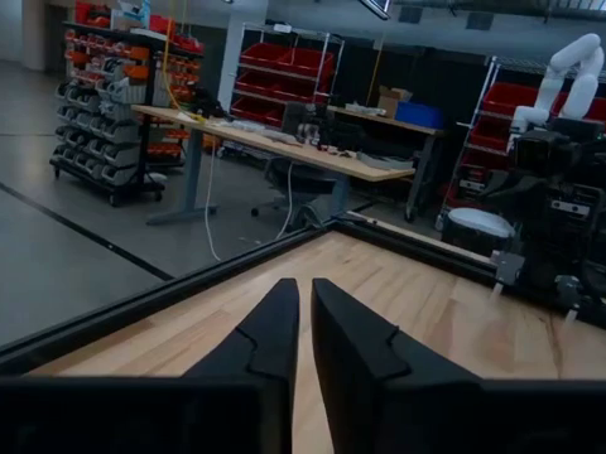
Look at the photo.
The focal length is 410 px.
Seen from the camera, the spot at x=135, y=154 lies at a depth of 124 in.
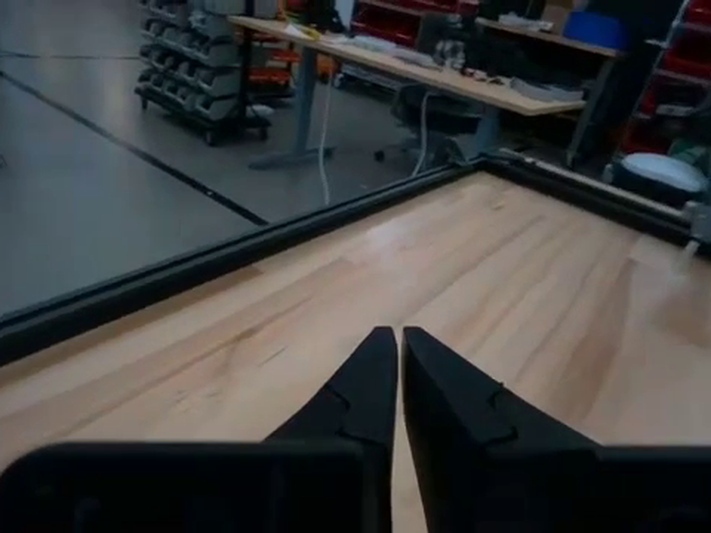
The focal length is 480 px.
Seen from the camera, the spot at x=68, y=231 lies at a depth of 76 in.
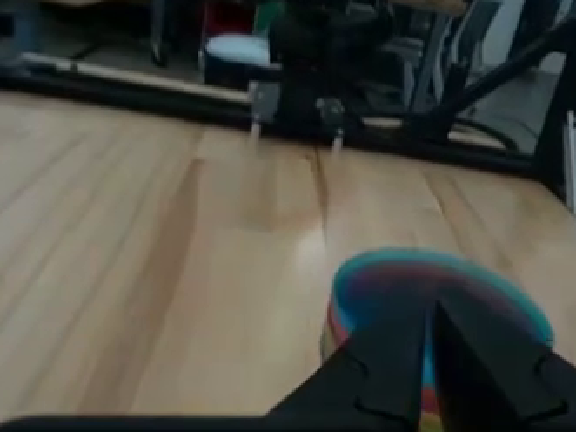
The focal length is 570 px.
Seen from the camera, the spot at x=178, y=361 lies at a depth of 13 in.
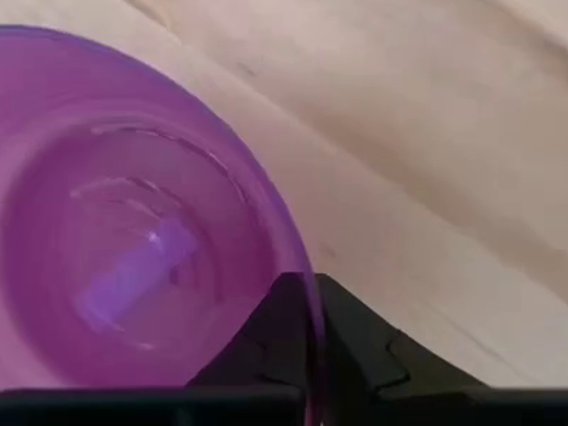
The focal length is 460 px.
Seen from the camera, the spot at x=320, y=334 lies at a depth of 4 in.
